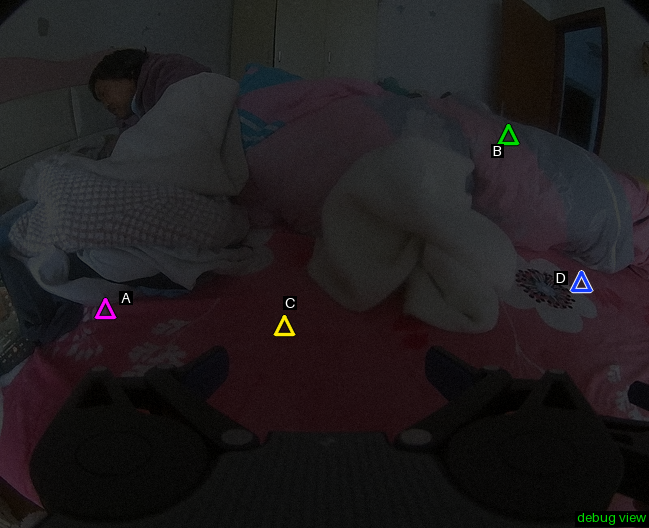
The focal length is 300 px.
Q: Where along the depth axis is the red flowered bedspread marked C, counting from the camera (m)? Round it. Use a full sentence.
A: From the lens, the red flowered bedspread marked C is about 0.36m away.
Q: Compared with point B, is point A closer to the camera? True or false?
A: true
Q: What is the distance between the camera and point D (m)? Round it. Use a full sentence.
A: The scene depth at point D is 0.48m.
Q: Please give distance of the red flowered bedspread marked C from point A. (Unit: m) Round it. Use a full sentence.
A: The Euclidean distance from the red flowered bedspread marked C to point A measures 0.26m.
